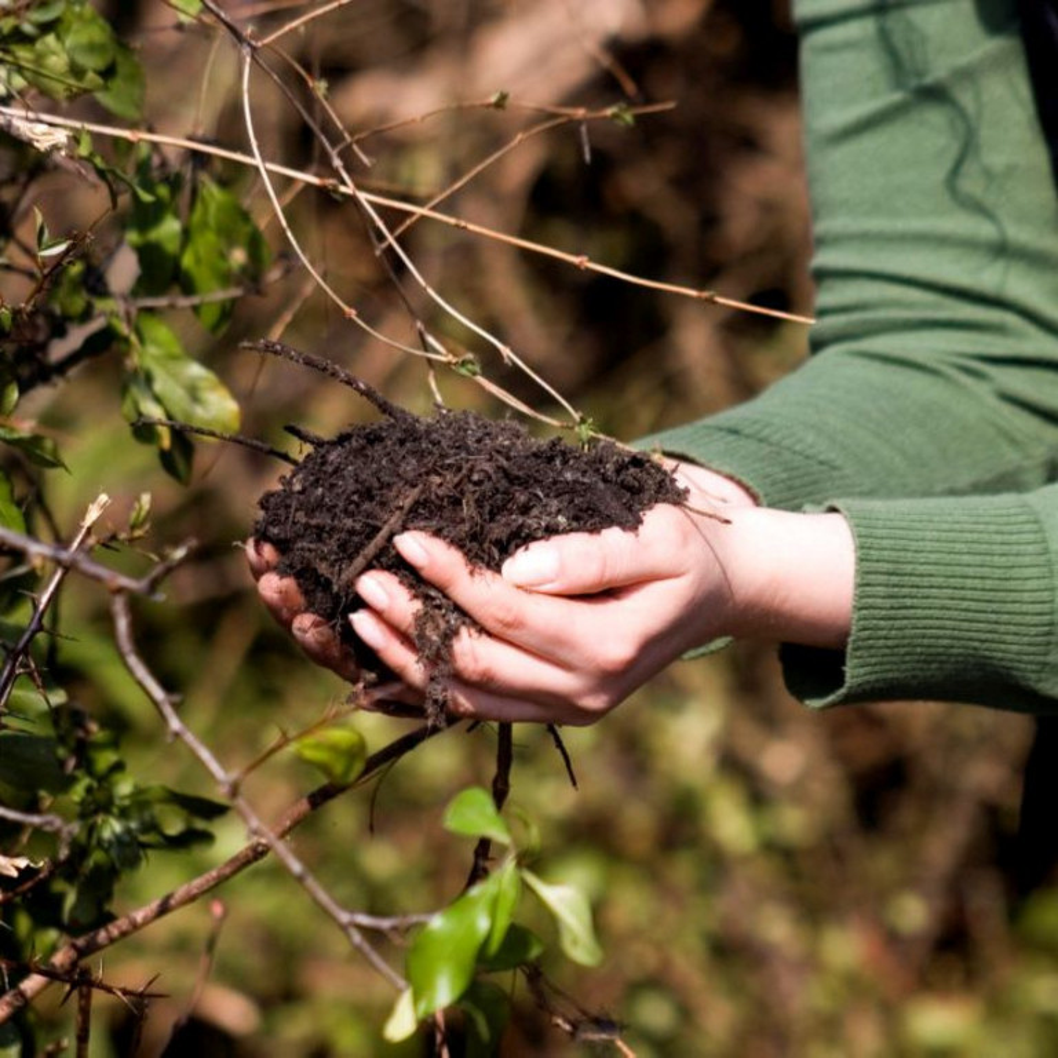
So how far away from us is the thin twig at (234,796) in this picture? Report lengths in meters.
0.791 m
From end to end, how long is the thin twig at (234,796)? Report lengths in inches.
6.5 in
